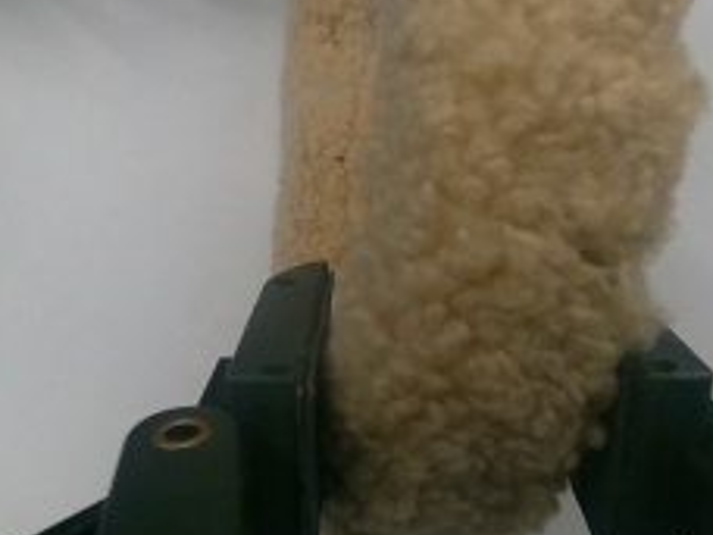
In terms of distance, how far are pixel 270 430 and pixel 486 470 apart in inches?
1.03

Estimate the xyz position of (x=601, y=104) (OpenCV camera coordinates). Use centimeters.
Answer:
(2.6, -1.7, 7.0)

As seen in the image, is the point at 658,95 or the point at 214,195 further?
the point at 214,195

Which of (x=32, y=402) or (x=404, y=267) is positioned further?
(x=32, y=402)

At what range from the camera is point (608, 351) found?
75 millimetres

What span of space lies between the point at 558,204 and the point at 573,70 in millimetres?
14

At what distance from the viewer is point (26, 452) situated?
165 mm

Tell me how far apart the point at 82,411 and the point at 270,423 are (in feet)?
0.38

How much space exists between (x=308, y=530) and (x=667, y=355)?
0.150 ft

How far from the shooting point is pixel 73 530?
0.213 feet

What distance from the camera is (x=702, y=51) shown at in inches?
9.39

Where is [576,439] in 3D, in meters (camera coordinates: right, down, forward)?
(0.026, 0.021, 0.080)

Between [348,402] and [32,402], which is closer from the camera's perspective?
[348,402]

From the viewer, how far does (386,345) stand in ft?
0.25

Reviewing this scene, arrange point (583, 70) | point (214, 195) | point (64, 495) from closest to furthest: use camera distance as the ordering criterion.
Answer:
point (583, 70) → point (64, 495) → point (214, 195)

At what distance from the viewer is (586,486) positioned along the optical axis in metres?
0.08

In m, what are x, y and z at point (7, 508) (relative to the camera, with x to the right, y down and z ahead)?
(-0.080, 0.055, 0.158)

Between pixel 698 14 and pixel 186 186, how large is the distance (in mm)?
198

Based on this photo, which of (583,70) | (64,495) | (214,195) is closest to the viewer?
(583,70)

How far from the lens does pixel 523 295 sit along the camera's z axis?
0.07 m

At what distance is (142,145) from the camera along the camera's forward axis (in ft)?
0.73

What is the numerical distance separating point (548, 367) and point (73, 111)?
0.21m

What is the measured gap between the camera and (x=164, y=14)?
10.36 inches
